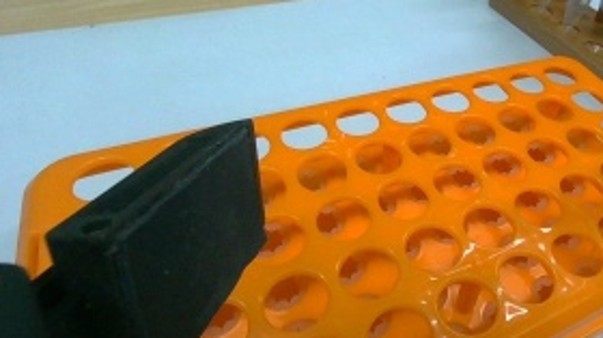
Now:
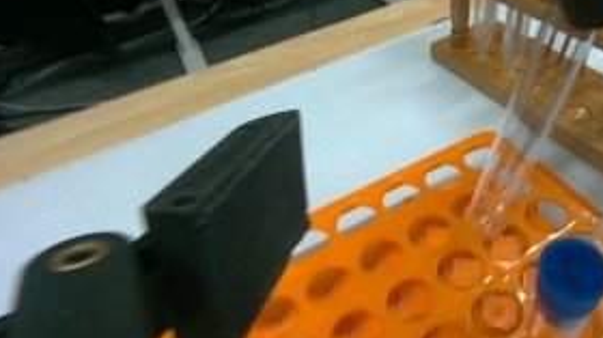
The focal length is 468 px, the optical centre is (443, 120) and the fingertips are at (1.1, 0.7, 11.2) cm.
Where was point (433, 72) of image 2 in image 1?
[490, 16]
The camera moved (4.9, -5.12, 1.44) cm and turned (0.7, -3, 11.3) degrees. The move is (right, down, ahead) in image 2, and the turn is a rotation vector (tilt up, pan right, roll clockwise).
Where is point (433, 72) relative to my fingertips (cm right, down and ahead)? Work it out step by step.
Same point in image 1: (490, 16)
Lens distortion: small
With the camera's turn undone = (490, 16) rotated by (-0.7, 3, -11.3) degrees = (494, 12)
Parallax in x = 494 - 433 = 61 px
Pixels from centre = 494 - 443 = 51 px
Depth = (focal length · move right - pixels from centre · move ahead) / parallax = (468 · 4.9 - 51 · 1.44) / 61 = (2293.2 - 73.44) / 61 = 2219.76 / 61 = 36.4 cm
Right of the camera = (x - centre x) · depth / focal length = (433 - 443) · 36.4 / 468 = -0.8 cm
Down from the camera = (y - centre y) · depth / focal length = (72 - 120) · 36.4 / 468 = -3.7 cm
From the fingertips = (right, down, depth) - fingertips = (-0.8, -3.7, 36.4) - (1.1, 0.7, 11.2) = (-1.9, -4.4, 25.2) cm
Would the fingertips close on that exact spot? no
